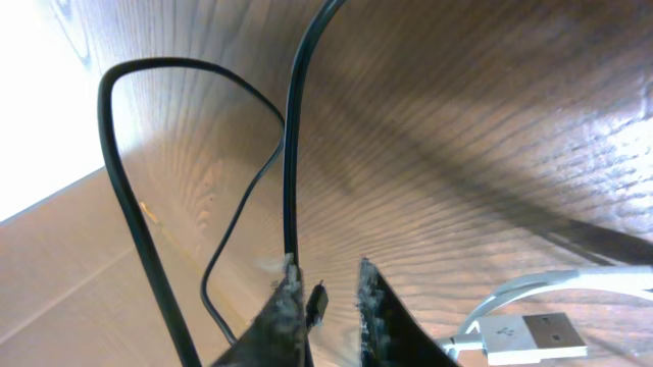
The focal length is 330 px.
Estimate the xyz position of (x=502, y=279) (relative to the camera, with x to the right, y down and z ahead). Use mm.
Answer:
(75, 41, 137)

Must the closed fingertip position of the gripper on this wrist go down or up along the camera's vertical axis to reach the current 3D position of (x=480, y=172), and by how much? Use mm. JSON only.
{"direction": "up", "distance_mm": 38}

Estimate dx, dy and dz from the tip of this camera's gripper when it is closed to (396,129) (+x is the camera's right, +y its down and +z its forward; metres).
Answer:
(0.029, -0.055, 0.035)

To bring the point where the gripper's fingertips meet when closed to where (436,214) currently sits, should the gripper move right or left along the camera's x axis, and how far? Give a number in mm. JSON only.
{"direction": "right", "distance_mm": 48}

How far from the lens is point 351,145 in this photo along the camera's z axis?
0.153m

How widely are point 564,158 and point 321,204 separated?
0.434 feet

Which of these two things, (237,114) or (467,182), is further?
(237,114)

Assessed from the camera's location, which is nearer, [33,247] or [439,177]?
[439,177]

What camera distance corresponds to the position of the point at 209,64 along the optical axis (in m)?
0.194

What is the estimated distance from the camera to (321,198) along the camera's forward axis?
0.655 feet

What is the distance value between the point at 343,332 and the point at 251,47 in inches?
10.83

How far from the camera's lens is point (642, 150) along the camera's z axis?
80 millimetres

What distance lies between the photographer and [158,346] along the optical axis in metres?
0.780

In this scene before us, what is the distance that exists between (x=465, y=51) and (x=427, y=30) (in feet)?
0.044

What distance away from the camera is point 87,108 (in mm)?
596

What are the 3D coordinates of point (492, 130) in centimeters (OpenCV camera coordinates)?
(5.3, -1.6, 10.3)

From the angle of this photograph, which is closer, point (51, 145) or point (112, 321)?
point (51, 145)

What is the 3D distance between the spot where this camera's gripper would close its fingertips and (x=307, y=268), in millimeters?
196

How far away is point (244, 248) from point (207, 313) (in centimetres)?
55.8

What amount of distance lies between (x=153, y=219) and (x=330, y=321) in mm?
700

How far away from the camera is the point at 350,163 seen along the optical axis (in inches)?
6.36

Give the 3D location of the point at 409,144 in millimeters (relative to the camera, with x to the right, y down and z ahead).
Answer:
(34, -15, 129)

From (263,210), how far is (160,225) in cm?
67.7

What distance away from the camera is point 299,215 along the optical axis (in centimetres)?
23.6

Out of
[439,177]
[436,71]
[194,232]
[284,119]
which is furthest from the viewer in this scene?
[194,232]

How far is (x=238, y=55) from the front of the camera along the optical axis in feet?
0.567

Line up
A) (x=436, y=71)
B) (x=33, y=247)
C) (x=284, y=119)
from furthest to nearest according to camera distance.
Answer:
(x=33, y=247)
(x=284, y=119)
(x=436, y=71)
